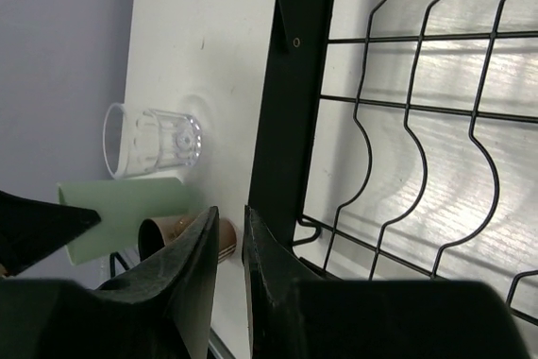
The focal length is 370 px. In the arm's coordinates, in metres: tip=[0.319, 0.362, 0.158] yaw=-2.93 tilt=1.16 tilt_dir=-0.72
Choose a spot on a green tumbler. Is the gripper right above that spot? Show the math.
Green tumbler: pixel (124, 202)
Going straight down, the gripper lands at: (417, 193)
Error right in the image ≈ -0.268 m
Error up in the image ≈ -0.028 m
Image right, in the arm's axes = (cos(yaw), sin(yaw)) = (cos(-2.93), sin(-2.93)) = (-0.978, -0.210)
Image up, in the arm's axes = (-sin(yaw), cos(yaw)) = (0.210, -0.978)
Move = error right × image right + error up × image up = -0.268 × (-0.978, -0.210) + (-0.028) × (0.210, -0.978) = (0.256, 0.084) m
New position = tip + move = (0.319, 0.362) + (0.256, 0.084) = (0.575, 0.446) m
Length of the move = √(0.256² + 0.084²) = 0.269 m
Lined up (within 0.02 m)? 0.269 ≥ 0.02, so no
